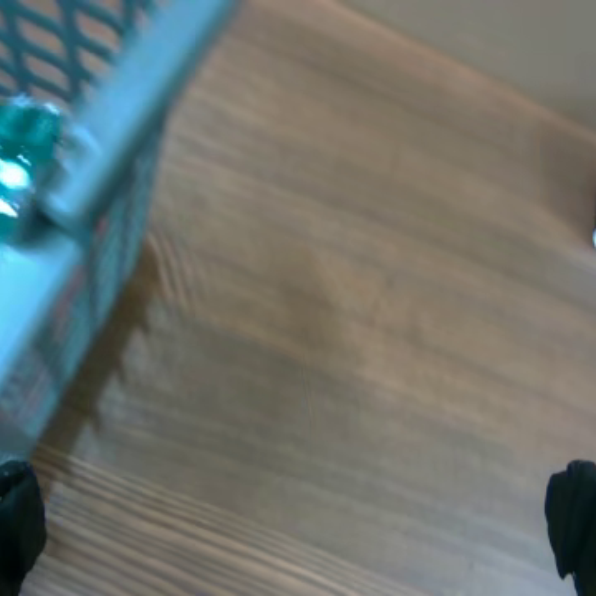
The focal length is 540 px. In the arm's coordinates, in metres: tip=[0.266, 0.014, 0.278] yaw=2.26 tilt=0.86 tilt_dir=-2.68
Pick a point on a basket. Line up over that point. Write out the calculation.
Basket: pixel (33, 331)
Spot straight below the gripper: (187, 505)
Error right in the picture ≈ -0.053 m
Error up in the picture ≈ 0.032 m
Picture right, in the arm's axes = (cos(yaw), sin(yaw)) = (cos(2.26), sin(2.26)) = (-0.636, 0.772)
Picture up, in the arm's axes = (-sin(yaw), cos(yaw)) = (-0.772, -0.636)
Move = error right × picture right + error up × picture up = -0.053 × (-0.636, 0.772) + 0.032 × (-0.772, -0.636) = (0.009, -0.061) m
Goal = tip + move = (0.266, 0.014) + (0.009, -0.061) = (0.275, -0.047) m
Distance to move = √(0.009² + (-0.061)²) = 0.062 m
Lined up to begin with (within 0.02 m)? 0.062 ≥ 0.02, so no
